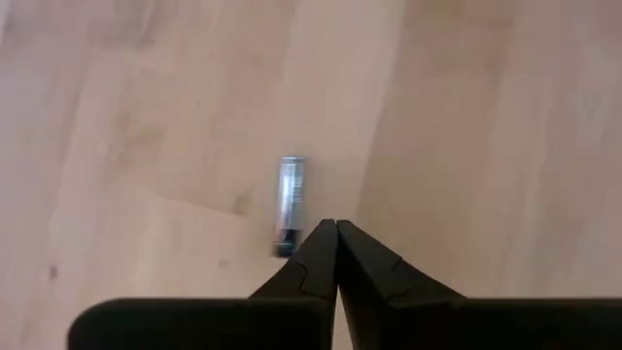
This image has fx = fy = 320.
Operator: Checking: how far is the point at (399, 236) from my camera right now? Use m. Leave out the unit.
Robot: 0.131
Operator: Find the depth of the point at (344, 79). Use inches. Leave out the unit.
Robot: 5.3
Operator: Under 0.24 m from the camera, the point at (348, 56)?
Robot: Yes.
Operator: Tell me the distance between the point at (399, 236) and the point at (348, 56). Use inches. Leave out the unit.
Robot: 3.1
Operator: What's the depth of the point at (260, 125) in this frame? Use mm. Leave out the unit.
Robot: 137
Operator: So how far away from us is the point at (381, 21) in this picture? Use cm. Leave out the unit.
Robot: 13.3
